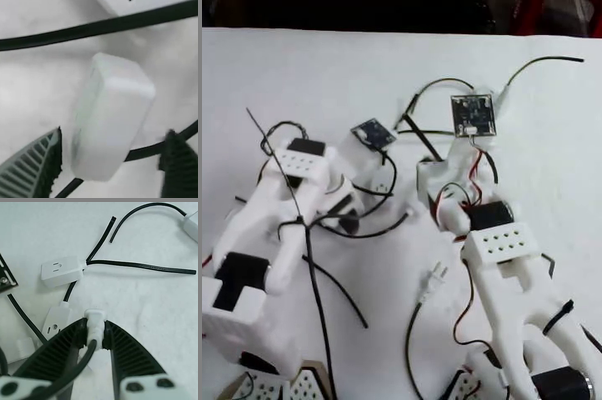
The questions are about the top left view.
longest extent of the white block at pixel (x=114, y=94): 50 millimeters.
